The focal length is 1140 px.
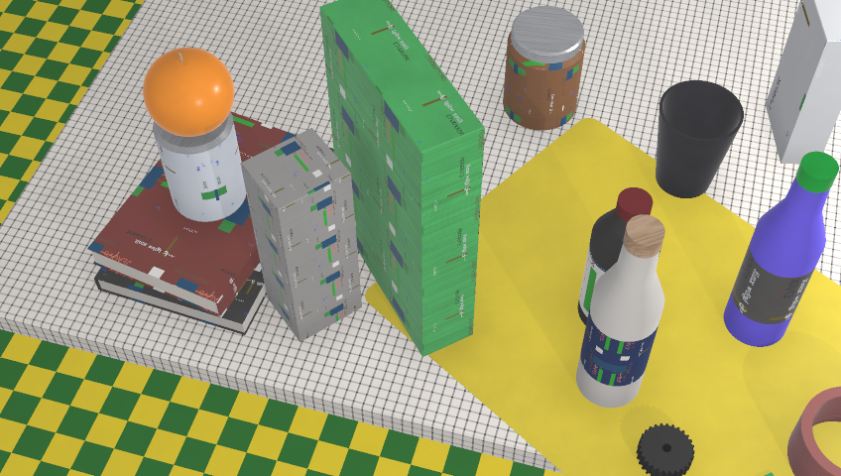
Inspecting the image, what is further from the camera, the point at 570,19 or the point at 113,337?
the point at 570,19

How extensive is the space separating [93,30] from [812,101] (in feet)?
5.95

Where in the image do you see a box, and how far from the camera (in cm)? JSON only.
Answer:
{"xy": [304, 232], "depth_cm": 97.8}

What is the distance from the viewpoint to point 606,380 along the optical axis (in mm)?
1017

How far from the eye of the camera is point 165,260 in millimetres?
1101

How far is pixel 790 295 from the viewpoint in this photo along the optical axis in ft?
3.36

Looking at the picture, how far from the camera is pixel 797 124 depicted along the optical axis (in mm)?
1180

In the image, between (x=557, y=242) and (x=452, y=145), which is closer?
(x=452, y=145)

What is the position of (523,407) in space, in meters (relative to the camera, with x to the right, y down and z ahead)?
(0.095, 0.156, 1.055)

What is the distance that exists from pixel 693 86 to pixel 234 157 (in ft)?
1.53

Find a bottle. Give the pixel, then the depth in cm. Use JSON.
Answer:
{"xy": [623, 318], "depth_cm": 94.0}

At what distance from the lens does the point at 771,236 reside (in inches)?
38.69

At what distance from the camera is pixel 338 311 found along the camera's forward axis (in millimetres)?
1101

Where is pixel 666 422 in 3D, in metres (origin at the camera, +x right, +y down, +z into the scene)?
(0.225, 0.169, 1.044)

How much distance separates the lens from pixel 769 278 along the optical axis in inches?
39.72

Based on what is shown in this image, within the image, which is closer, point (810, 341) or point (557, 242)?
point (810, 341)

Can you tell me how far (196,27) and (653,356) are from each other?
2.192 ft

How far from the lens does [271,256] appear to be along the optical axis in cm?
103.1

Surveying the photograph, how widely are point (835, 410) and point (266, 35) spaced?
2.479 ft
